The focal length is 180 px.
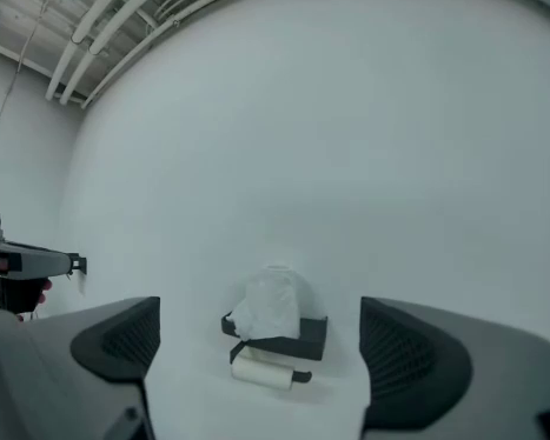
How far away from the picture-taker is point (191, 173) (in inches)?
17.26

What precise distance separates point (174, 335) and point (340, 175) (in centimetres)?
56.7

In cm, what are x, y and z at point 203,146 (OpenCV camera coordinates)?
(-19.4, -20.2, 43.8)

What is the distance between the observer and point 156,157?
0.504m

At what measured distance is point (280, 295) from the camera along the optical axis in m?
0.276

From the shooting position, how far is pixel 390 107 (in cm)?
30.3

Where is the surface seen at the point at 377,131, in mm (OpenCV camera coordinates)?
(206, -173, 308)

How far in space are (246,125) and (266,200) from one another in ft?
0.673

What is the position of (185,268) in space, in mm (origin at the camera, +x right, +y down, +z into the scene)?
(-222, 125, 405)

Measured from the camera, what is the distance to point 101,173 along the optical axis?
662 millimetres

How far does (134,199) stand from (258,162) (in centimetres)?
48.0

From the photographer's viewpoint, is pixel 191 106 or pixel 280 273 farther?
pixel 191 106

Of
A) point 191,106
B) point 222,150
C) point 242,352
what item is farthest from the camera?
point 191,106

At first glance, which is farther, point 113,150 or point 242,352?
point 113,150

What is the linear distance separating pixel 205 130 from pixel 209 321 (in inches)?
19.87

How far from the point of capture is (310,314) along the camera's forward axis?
0.307 metres

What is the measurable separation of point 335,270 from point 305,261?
2.14 inches

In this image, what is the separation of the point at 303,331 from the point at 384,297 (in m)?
0.150

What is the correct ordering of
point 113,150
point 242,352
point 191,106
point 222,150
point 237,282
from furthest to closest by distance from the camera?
point 113,150, point 191,106, point 222,150, point 237,282, point 242,352

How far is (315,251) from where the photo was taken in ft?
1.053

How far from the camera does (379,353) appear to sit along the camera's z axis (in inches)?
2.31

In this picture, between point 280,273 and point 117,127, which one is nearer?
point 280,273

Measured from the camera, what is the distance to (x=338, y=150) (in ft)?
1.078
